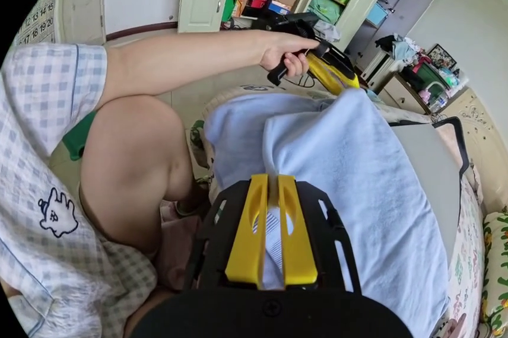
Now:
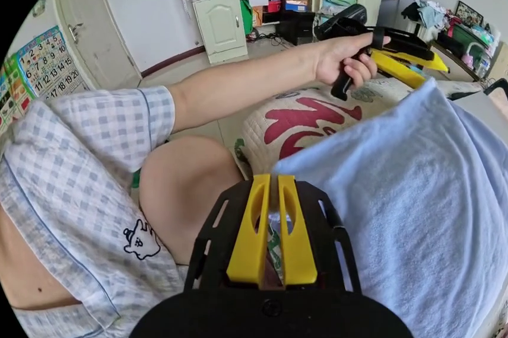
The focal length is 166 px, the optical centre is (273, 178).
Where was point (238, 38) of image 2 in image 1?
[213, 24]
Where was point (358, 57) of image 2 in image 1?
moved
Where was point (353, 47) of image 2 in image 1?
moved
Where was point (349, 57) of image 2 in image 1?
moved
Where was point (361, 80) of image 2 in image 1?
moved
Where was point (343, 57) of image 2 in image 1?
moved
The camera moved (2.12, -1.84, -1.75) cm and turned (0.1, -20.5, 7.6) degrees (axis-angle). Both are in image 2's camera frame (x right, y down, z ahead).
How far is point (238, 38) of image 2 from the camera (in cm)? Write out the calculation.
Same point in image 1: (213, 24)
Lens distortion: too large to triangulate
Estimated depth ≈ 141.6 cm
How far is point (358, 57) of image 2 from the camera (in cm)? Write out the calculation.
Same point in image 1: it moved, so can't triangulate
Estimated depth ≈ 22.1 cm
